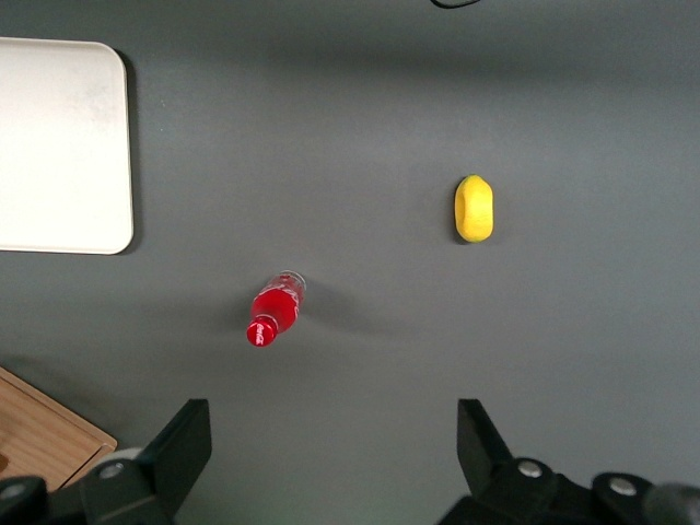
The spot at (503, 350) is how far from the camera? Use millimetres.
612 mm
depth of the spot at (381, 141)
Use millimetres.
559 mm
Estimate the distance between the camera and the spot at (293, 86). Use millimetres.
546 mm
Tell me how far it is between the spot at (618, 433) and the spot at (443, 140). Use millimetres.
520 mm
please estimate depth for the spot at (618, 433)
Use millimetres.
641 mm
